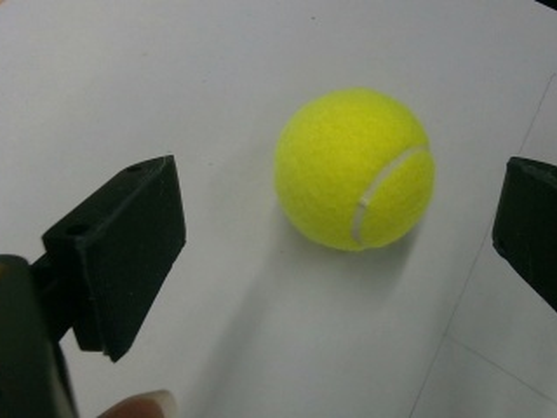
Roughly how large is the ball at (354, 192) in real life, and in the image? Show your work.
Actual size ≈ 6.1 cm
Edges: (354, 89), (354, 249)
Size in pixels = 249 − 89 = 160 px
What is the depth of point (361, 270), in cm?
17.8
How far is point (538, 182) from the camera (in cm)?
8.3
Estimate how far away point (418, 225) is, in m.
0.191
